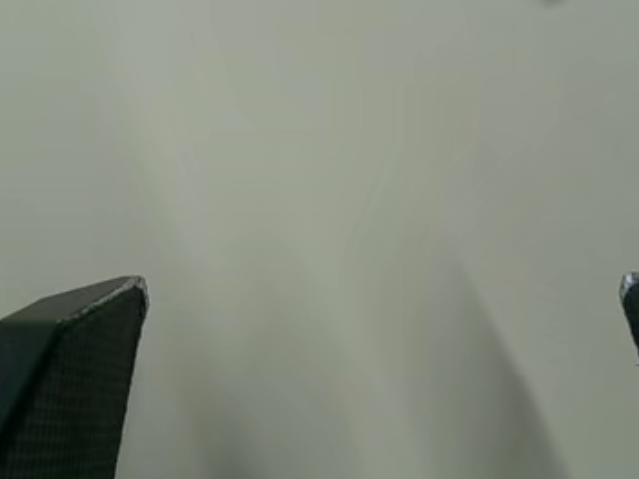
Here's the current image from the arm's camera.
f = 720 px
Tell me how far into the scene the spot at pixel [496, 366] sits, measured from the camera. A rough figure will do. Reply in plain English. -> Roughly 131 millimetres.
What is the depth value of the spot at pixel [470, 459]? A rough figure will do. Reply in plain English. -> That's 123 millimetres.
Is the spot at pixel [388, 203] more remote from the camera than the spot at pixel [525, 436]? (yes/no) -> yes
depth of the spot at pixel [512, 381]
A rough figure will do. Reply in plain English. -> Close to 130 millimetres.
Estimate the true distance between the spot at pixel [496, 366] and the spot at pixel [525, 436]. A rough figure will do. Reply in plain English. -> 13 millimetres
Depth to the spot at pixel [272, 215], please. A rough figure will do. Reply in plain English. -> 144 millimetres, roughly.
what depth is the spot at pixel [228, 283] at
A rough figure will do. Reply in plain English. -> Around 135 millimetres.
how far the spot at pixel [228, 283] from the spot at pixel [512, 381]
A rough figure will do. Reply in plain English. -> They're about 55 millimetres apart.
